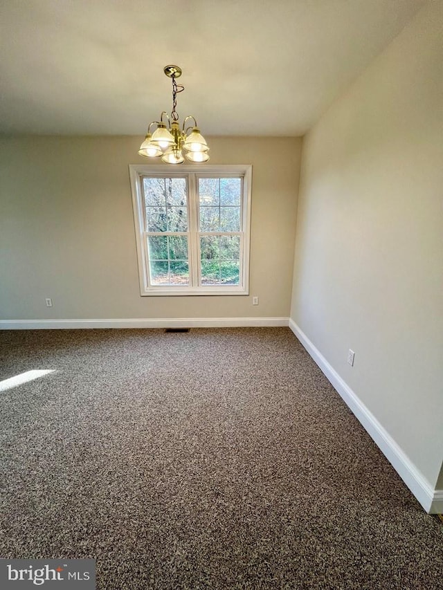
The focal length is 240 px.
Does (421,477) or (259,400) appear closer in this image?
(421,477)

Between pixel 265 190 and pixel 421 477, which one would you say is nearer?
pixel 421 477

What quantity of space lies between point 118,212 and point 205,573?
10.8ft

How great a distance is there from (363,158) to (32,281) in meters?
3.97

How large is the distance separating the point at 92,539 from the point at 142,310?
2573 mm

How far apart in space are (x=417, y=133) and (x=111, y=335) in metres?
3.48

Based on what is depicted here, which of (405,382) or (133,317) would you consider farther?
(133,317)

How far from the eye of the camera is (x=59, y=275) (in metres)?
3.24

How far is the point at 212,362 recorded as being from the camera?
256 cm

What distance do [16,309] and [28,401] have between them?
1.94 metres

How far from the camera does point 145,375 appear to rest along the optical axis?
2.34 m

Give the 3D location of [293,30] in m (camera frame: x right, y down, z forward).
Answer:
(0.40, -1.49, 1.34)

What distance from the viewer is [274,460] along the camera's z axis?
4.86 feet

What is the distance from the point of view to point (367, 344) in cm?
172

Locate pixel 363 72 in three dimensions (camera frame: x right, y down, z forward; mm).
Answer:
(996, -1561, 1667)

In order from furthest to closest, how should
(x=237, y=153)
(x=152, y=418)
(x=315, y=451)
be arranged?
(x=237, y=153) > (x=152, y=418) > (x=315, y=451)

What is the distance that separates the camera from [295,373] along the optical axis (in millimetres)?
2375

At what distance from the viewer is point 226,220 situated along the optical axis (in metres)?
3.24

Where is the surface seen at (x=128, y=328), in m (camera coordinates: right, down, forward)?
(-1.35, 0.48, 3.45)

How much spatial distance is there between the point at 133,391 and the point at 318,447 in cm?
154

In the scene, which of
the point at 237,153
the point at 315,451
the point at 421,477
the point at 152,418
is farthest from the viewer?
the point at 237,153

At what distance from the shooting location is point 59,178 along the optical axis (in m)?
2.95

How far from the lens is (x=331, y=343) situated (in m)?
2.26
